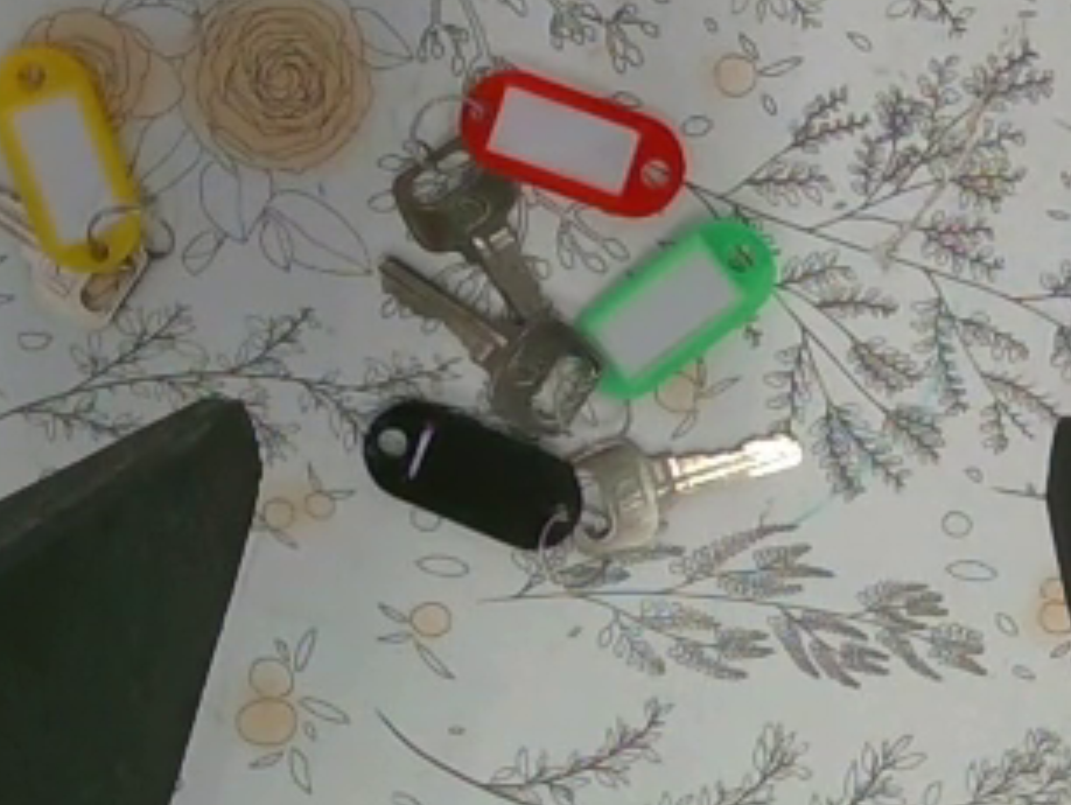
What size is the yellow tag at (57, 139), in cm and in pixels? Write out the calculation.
Real span: about 4.9 cm
Edge pixels: (22, 49), (108, 271)
Apparent span = sqrt((108 - 22)^2 + (271 - 49)^2) = 238 px
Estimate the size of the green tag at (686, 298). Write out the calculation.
Real span: about 4.3 cm
Edge pixels: (602, 359), (764, 242)
Apparent span = sqrt((764 - 602)^2 + (359 - 242)^2) = 200 px
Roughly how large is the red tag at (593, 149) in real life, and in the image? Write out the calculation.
Real span: about 4.8 cm
Edge pixels: (467, 106), (682, 181)
Apparent span = sqrt((682 - 467)^2 + (181 - 106)^2) = 228 px
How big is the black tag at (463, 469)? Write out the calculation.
Real span: about 4.7 cm
Edge pixels: (371, 431), (574, 516)
Apparent span = sqrt((574 - 371)^2 + (516 - 431)^2) = 220 px
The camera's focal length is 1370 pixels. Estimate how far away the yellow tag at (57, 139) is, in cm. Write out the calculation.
Distance = focal length * real span / apparent span = 1370 * 4.9 / 238 = 28.2 cm
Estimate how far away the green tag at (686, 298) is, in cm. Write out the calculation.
Distance = focal length * real span / apparent span = 1370 * 4.3 / 200 = 29.5 cm
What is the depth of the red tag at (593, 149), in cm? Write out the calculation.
Distance = focal length * real span / apparent span = 1370 * 4.8 / 228 = 28.8 cm
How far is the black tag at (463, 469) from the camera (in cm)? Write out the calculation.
Distance = focal length * real span / apparent span = 1370 * 4.7 / 220 = 29.3 cm
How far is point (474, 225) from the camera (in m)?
0.29
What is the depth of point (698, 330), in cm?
29.3
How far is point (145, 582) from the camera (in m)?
0.12
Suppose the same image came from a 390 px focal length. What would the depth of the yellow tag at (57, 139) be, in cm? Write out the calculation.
Distance = focal length * real span / apparent span = 390 * 4.9 / 238 = 8.0 cm
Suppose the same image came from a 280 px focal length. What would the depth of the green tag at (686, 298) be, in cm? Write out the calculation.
Distance = focal length * real span / apparent span = 280 * 4.3 / 200 = 6.0 cm
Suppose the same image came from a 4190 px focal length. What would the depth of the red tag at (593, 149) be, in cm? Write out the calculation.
Distance = focal length * real span / apparent span = 4190 * 4.8 / 228 = 88.2 cm
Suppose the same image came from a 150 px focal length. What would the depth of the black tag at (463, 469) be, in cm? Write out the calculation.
Distance = focal length * real span / apparent span = 150 * 4.7 / 220 = 3.2 cm
